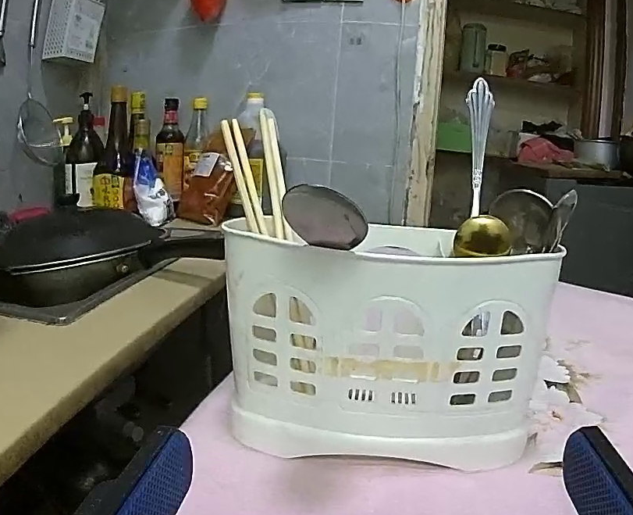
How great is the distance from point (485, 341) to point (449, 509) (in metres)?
0.089

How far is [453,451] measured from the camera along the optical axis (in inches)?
9.55

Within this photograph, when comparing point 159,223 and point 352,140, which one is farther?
point 352,140

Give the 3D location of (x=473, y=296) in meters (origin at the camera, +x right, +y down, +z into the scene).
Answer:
(0.075, 0.018, 0.221)

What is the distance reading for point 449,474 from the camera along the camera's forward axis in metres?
0.238

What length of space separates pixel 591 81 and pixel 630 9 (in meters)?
0.412

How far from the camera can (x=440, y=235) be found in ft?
0.943

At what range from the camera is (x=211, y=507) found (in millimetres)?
211

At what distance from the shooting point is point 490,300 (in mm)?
223

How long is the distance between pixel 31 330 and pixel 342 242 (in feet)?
1.143

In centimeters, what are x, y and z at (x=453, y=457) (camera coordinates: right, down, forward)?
(7.5, 11.1, 24.3)

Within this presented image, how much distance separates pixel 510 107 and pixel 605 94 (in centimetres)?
46.6

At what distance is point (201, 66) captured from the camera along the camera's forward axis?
0.983 meters

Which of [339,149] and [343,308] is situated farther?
[339,149]

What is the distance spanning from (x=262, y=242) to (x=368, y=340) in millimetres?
71

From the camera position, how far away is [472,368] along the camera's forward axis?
23.3 cm

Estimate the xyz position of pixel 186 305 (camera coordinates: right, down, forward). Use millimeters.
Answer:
(-139, 49, 499)

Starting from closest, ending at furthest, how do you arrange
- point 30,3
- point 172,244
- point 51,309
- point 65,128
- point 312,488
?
1. point 312,488
2. point 51,309
3. point 172,244
4. point 30,3
5. point 65,128

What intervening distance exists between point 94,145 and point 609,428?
0.951 meters

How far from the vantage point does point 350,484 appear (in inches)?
9.14

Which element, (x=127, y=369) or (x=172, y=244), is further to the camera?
(x=172, y=244)

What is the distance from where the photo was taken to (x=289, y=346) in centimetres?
24.7

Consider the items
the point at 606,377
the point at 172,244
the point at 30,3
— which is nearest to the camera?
the point at 606,377
